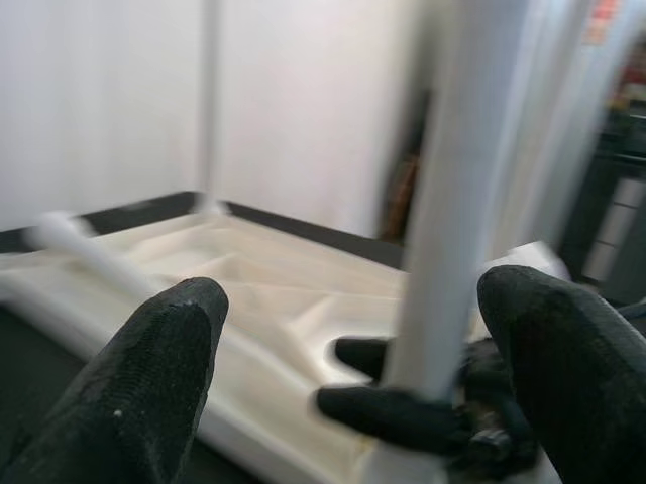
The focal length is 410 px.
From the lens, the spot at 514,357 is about 8.4 centimeters away.
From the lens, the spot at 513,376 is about 8.6 centimeters away.
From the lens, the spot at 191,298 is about 8.3 centimeters away.
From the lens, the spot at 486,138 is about 15.1 centimeters away.
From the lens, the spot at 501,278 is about 9.5 centimeters away.
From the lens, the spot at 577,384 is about 6.7 centimeters away.
